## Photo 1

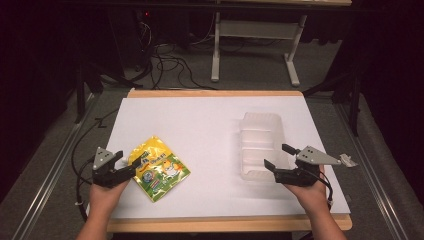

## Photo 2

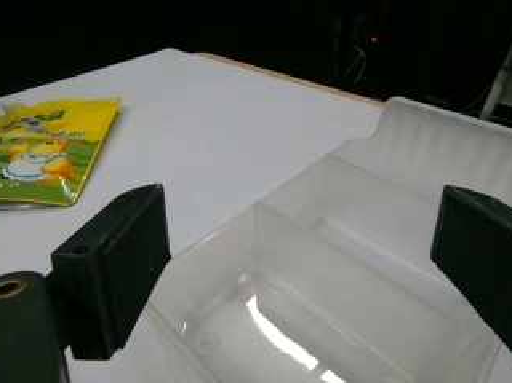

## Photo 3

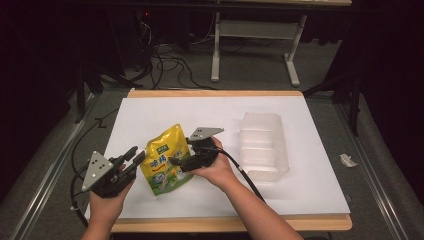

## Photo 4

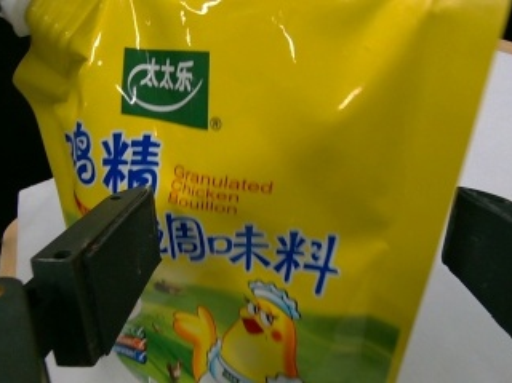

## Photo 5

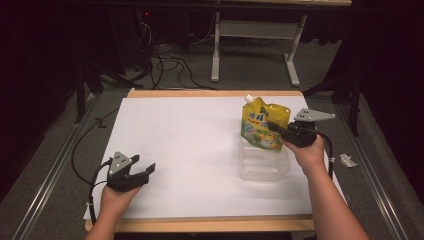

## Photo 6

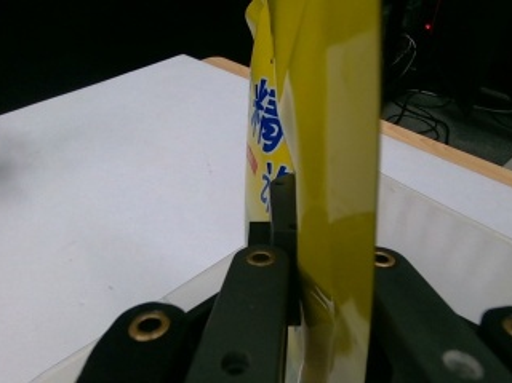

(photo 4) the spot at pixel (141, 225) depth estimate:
87 millimetres
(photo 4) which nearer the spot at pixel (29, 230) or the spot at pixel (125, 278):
the spot at pixel (125, 278)
